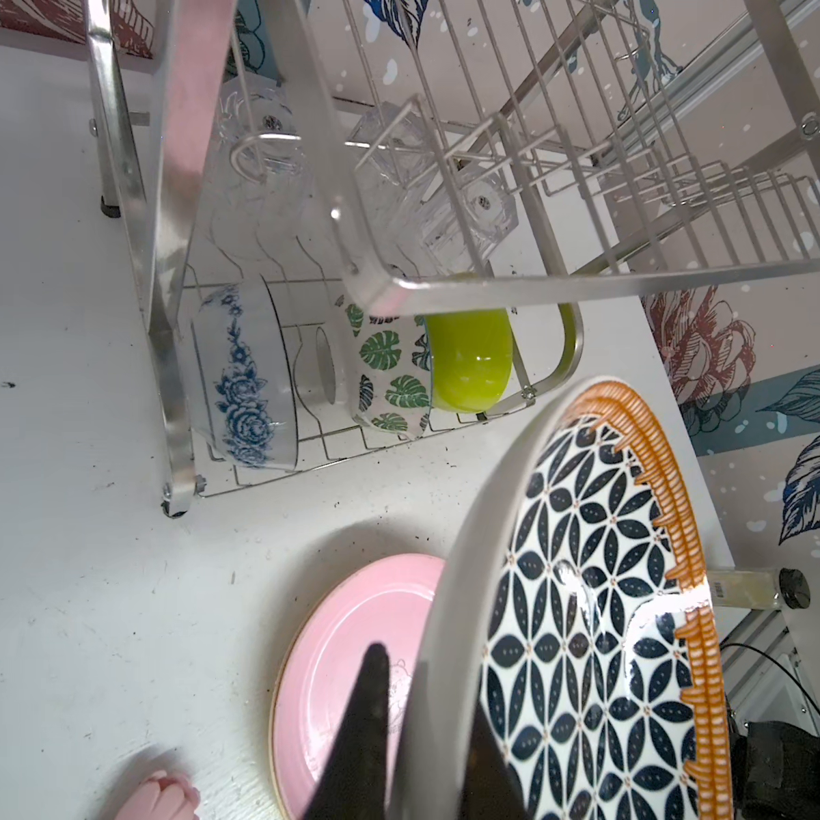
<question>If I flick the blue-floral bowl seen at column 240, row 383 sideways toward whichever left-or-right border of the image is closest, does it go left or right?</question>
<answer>left</answer>
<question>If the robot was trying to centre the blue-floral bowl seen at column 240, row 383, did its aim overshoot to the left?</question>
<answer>no</answer>
